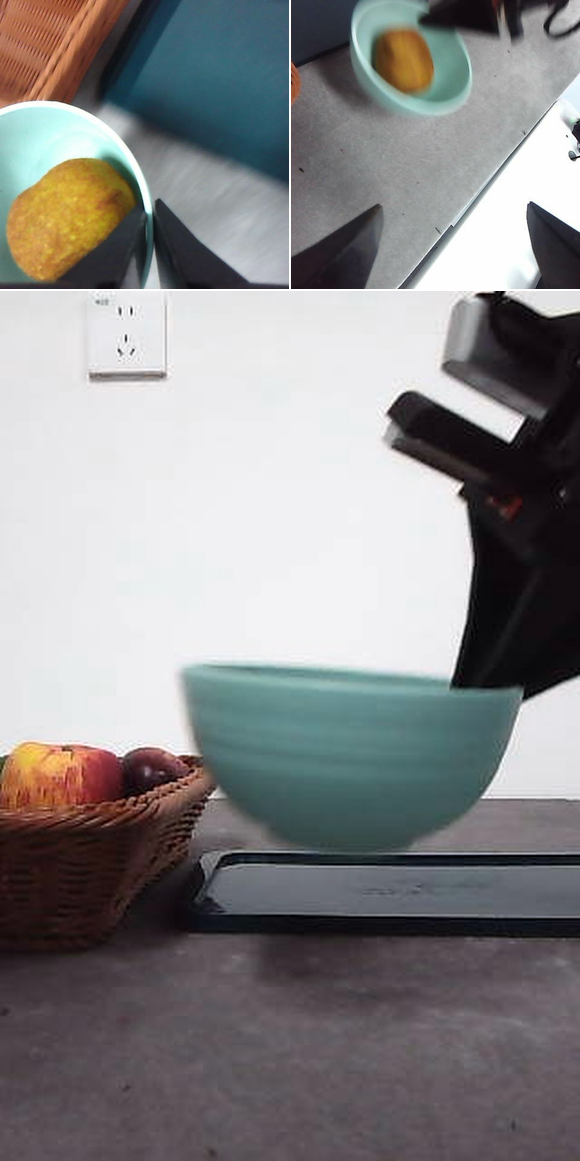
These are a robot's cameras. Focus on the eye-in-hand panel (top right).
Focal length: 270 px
### How far is it, along the gripper's heading, from the fingertips to the golden oval fruit at (403,60) (inches)? Round it. Say it as you would aloud.
Eight inches

### How far is it, along the gripper's heading, from the fingertips to the bowl at (457,84) (inches)? Round it. Say it as you would aloud.
Nine inches

### How far does the golden oval fruit at (403,60) sit to either side of the jaws (inches)? Round it. Say it as you would aloud.
Two inches to the left

